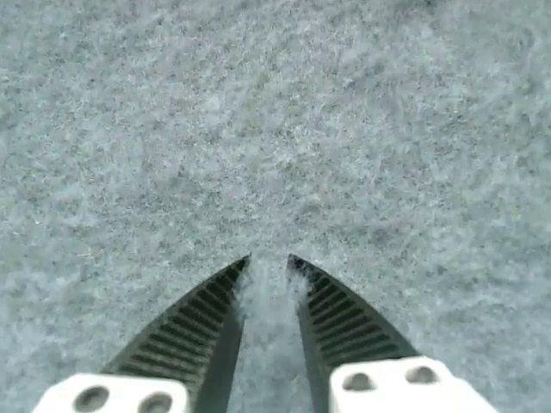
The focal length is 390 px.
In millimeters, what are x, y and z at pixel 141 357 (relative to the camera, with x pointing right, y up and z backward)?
(-30, -34, -87)

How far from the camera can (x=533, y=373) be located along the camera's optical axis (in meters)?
0.127

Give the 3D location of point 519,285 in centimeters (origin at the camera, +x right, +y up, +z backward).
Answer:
(8.3, -2.7, -13.3)

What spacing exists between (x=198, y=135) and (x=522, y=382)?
14.4 centimetres

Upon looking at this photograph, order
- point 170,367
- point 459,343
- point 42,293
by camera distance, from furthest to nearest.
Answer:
point 42,293 → point 459,343 → point 170,367

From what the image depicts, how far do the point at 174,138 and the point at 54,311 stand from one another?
0.081m

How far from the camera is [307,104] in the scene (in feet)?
0.502

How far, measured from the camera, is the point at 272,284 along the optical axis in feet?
0.463

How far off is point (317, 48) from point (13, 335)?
0.164 m

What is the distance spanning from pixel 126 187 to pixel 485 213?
0.136 metres

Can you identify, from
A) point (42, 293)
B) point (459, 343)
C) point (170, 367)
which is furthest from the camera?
point (42, 293)

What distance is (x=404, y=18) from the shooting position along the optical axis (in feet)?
0.507

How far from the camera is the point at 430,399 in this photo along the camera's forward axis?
7.0 cm

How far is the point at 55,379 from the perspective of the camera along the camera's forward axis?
14.5cm

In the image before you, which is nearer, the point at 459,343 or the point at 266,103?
the point at 459,343

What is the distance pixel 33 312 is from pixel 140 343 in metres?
0.087

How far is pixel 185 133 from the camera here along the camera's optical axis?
0.157 meters

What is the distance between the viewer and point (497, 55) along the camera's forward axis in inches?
5.81

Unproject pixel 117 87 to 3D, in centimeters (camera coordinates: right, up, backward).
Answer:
(-6.6, 5.0, -16.5)

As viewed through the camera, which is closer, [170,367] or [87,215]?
[170,367]

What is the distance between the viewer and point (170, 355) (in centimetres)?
8.8

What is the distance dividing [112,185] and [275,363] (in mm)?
94

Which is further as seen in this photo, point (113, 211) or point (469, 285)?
point (113, 211)
